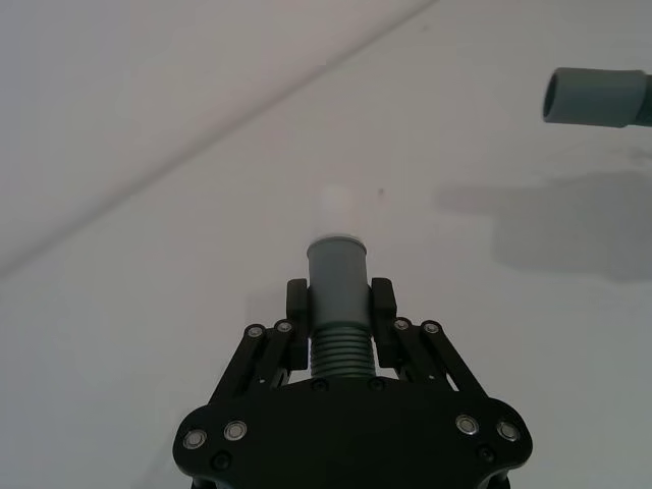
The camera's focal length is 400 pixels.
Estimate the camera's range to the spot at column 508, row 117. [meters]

0.286 m

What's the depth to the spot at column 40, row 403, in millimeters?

153 mm

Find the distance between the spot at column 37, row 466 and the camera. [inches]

5.5 in

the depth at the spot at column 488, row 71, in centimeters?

33.0 cm

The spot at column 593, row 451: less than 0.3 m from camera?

yep

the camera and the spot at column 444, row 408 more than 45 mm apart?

yep

